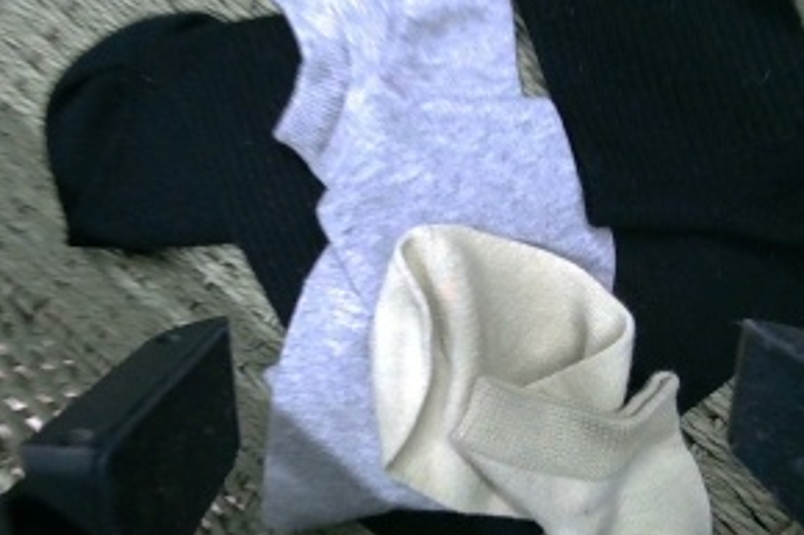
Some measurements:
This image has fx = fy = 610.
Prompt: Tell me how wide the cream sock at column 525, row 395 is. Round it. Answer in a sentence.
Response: Measured across, the cream sock at column 525, row 395 comes to 7 cm.

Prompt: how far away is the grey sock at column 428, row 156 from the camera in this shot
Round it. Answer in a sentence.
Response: The image puts the grey sock at column 428, row 156 at a depth of 17 cm.

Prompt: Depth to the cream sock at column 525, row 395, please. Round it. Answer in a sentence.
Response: Relative to the camera, the cream sock at column 525, row 395 sits at a depth of 15 cm.

